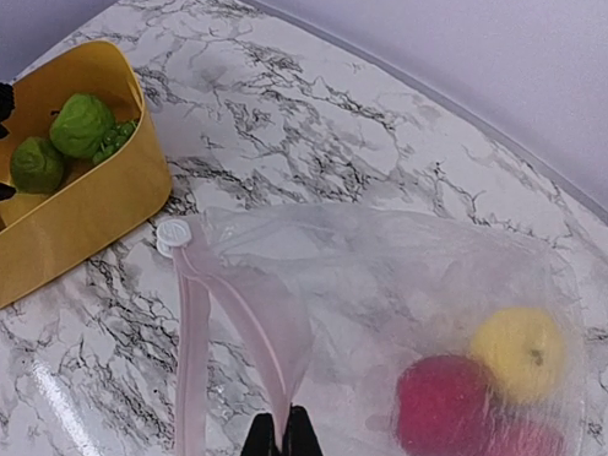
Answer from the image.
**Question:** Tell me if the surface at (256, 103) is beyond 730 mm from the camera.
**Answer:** no

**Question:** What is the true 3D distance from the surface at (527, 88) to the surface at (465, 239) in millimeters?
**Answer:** Close to 172 mm.

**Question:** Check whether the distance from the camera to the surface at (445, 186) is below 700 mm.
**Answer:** yes

